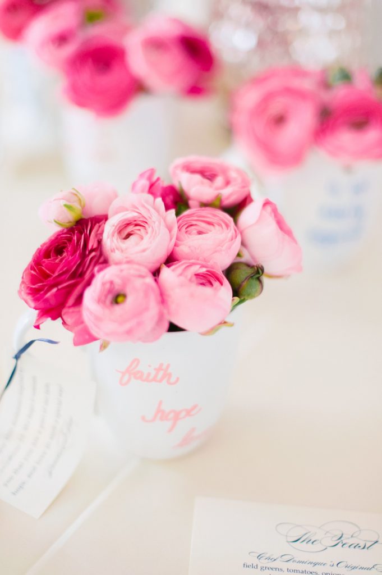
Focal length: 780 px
Say the depth of the handwritten word faith located at column 147, row 376. A rough figure will do.

41 centimeters.

So how far away from us is the pink ranunculus bouquet located at column 157, row 255 in this picture? A rough figure will do.

38 centimeters.

Along whichever side is longest, how long is the white ceramic mug located at column 160, row 387? A rough figure will do.

12 centimeters.

